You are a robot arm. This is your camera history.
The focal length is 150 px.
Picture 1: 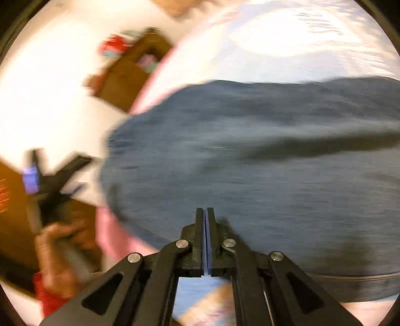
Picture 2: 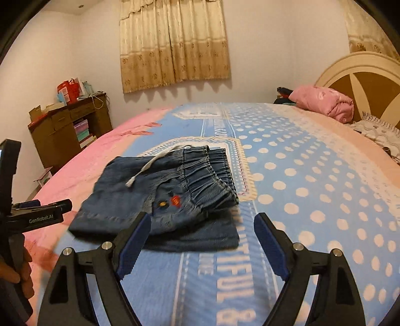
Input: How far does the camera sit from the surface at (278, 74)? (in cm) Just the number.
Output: 162.8
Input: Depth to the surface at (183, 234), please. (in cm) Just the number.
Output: 20.2
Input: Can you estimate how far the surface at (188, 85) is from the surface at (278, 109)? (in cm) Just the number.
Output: 131.6
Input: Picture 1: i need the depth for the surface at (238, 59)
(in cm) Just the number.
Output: 18.9
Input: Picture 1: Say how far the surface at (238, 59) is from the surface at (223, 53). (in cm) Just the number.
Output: 5.9
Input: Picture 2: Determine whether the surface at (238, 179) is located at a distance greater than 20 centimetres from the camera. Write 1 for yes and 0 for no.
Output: 1
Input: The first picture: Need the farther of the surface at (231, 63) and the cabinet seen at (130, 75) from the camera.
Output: cabinet seen at (130, 75)
